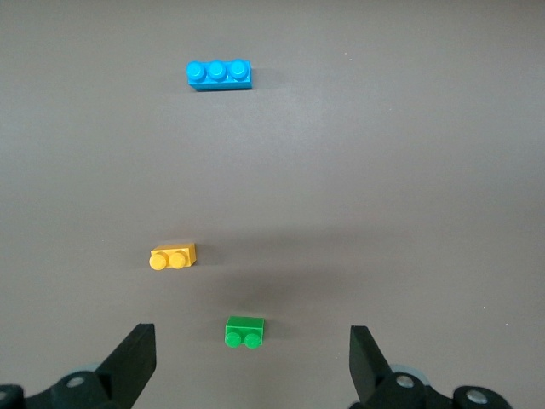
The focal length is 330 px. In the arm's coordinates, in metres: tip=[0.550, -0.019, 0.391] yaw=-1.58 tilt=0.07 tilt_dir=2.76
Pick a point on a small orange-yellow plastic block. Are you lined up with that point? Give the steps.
Small orange-yellow plastic block: at (171, 256)
Going straight down, the gripper lands at: (275, 208)
Gap right in the picture: about -0.161 m
Gap up in the picture: about -0.063 m
Picture right, in the arm's axes = (cos(yaw), sin(yaw)) = (cos(-1.58), sin(-1.58)) = (-0.009, -1.000)
Picture up, in the arm's axes = (-sin(yaw), cos(yaw)) = (1.000, -0.009)
Move = gap right * picture right + gap up * picture up = -0.161 * (-0.009, -1.000) + (-0.063) * (1.000, -0.009) = (-0.062, 0.162) m
Target = tip + move = (0.550, -0.019) + (-0.062, 0.162) = (0.488, 0.143) m
Distance to move = sqrt((-0.062)^2 + 0.162^2) = 0.173 m
Lined up (within 0.02 m)? 0.173 >= 0.02, so no
